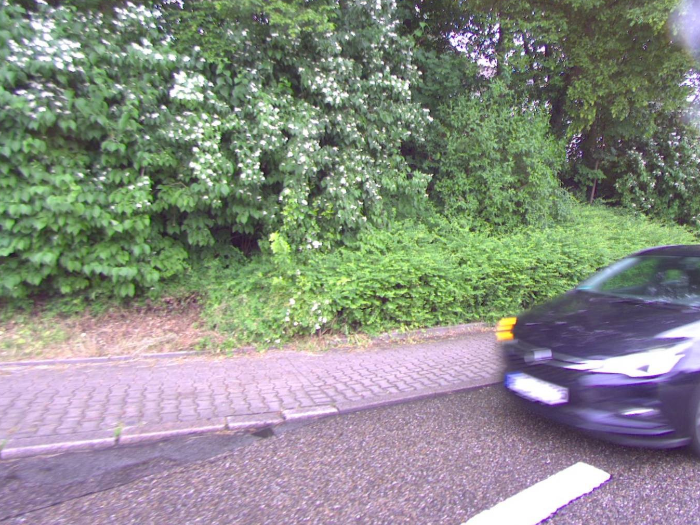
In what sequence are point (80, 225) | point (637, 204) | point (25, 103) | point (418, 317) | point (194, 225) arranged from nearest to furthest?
point (25, 103) → point (80, 225) → point (194, 225) → point (418, 317) → point (637, 204)

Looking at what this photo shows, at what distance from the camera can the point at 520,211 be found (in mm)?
8744

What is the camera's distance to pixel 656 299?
411cm

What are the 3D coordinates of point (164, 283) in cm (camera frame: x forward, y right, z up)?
(692, -240, -25)

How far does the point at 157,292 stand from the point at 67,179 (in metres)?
1.66

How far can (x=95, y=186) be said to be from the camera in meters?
6.07

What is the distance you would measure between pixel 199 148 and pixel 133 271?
5.33ft

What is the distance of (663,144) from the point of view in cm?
1226

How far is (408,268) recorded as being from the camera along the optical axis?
22.7 ft

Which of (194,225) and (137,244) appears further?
(194,225)

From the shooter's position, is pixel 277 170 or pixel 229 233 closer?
pixel 277 170

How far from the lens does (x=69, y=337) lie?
600cm

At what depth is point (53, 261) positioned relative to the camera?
6027 mm

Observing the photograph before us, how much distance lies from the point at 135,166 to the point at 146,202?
0.51 meters

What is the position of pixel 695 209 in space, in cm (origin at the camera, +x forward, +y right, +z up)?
(1157, 814, 120)

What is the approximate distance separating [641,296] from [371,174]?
13.9 ft

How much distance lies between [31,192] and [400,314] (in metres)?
4.52

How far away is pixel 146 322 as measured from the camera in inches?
252

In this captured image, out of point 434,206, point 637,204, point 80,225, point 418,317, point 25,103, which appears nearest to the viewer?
point 25,103

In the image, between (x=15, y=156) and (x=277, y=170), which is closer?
(x=15, y=156)

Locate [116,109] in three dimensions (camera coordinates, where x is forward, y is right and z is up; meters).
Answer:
(5.94, -2.61, 1.66)

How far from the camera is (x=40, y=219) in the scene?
5.70 meters

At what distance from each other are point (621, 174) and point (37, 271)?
13.0m
